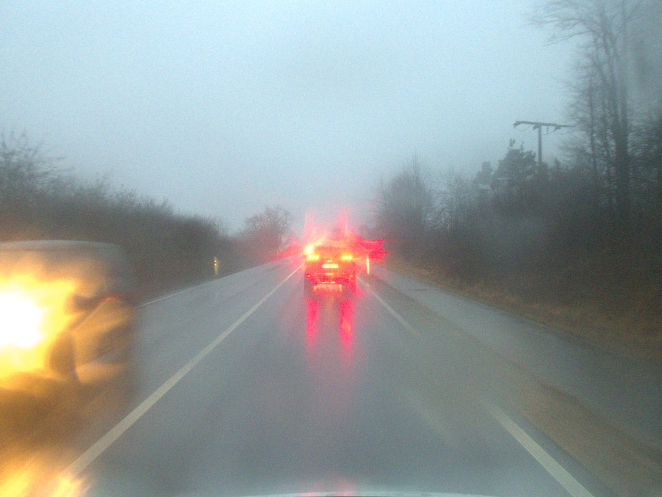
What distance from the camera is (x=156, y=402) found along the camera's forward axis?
261 inches

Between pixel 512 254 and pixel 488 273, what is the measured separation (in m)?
21.4

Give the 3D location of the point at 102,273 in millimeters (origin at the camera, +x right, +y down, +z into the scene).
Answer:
(-3162, 331, 9314)

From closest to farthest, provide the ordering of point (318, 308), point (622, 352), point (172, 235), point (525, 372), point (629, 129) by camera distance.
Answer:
1. point (525, 372)
2. point (622, 352)
3. point (318, 308)
4. point (629, 129)
5. point (172, 235)

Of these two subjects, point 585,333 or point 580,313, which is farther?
point 580,313

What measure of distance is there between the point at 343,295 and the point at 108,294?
44.0ft

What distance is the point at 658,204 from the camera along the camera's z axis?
31.6 metres

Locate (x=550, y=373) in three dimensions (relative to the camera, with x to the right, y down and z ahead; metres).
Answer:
(3.01, 1.64, 9.14)

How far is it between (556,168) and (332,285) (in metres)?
27.7

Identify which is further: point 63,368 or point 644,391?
point 644,391

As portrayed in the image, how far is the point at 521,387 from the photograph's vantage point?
25.7 feet

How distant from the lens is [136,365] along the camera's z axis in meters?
8.85

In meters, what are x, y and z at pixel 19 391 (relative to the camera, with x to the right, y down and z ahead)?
(-3.29, 1.43, 7.14)

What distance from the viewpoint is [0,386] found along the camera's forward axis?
702 centimetres

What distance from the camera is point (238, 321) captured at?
12914 mm

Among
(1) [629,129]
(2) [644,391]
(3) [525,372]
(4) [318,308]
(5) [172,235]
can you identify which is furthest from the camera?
(5) [172,235]

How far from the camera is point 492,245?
5291 centimetres

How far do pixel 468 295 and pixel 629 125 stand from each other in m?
14.3

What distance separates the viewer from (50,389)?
7.25m

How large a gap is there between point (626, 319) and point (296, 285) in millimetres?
10293

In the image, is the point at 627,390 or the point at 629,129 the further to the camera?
the point at 629,129

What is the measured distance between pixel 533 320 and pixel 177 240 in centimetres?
3717

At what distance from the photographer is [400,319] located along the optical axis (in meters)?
14.3
